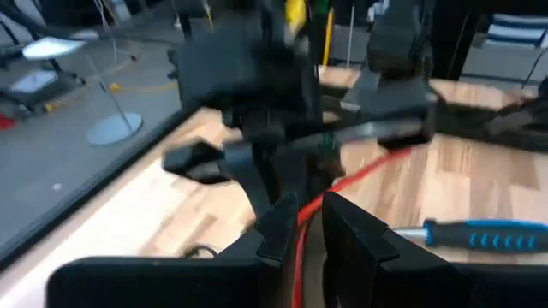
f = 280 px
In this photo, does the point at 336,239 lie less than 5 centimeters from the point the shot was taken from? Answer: No.
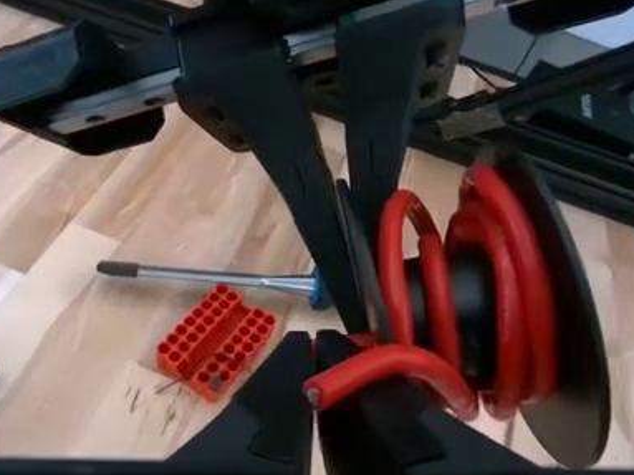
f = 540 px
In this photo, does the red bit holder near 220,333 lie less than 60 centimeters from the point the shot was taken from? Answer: Yes.
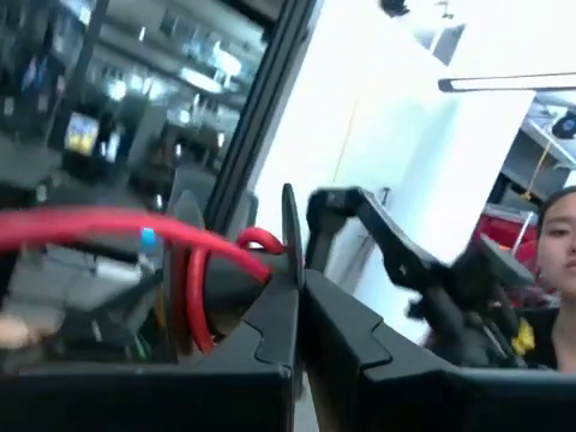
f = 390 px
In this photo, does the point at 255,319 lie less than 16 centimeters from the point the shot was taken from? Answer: Yes.
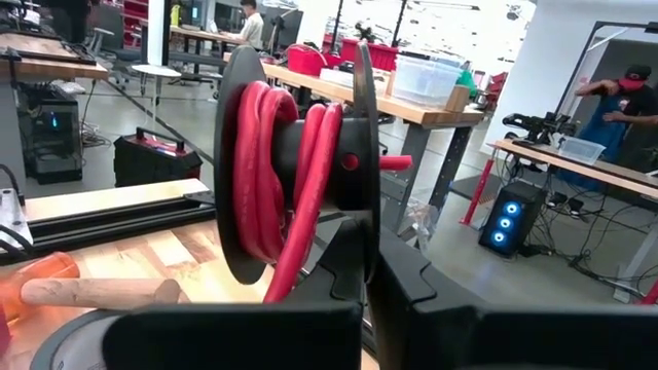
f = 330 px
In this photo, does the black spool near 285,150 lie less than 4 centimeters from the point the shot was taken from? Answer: No.
